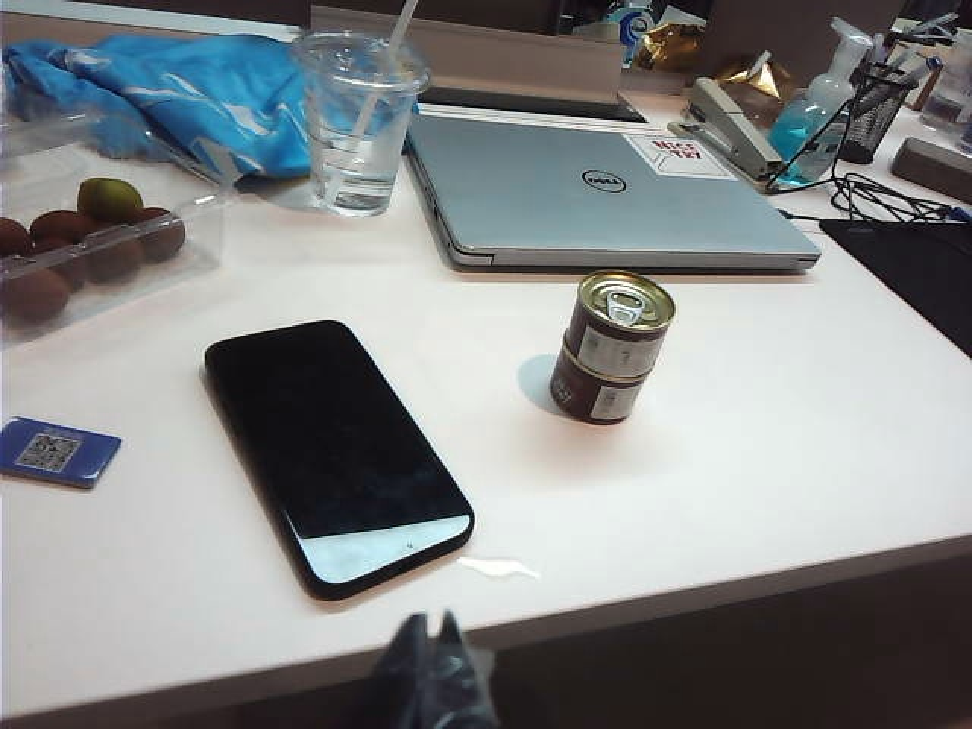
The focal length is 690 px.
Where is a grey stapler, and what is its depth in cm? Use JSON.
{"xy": [714, 120], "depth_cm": 76.2}
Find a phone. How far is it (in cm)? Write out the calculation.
Position in the image: (366, 504)
Edge pixels: (257, 484), (406, 410)
Size in the image = sqrt((406 - 257)**2 + (484 - 410)**2) = 166 px
Physical size ~ 8.3 cm
Depth = focal length * physical size / size in the image = 690 * 8.3 / 166 = 34.5 cm
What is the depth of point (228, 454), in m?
0.33
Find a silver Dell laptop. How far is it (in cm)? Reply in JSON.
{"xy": [524, 193], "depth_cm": 56.1}
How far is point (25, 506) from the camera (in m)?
0.29
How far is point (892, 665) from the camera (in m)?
1.18
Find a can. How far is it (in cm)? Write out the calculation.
Position in the image: (623, 315)
Edge pixels: (575, 307), (661, 341)
Size in the image = sqrt((661 - 575)**2 + (341 - 307)**2) = 92 px
Physical size ~ 4.9 cm
Depth = focal length * physical size / size in the image = 690 * 4.9 / 92 = 36.8 cm
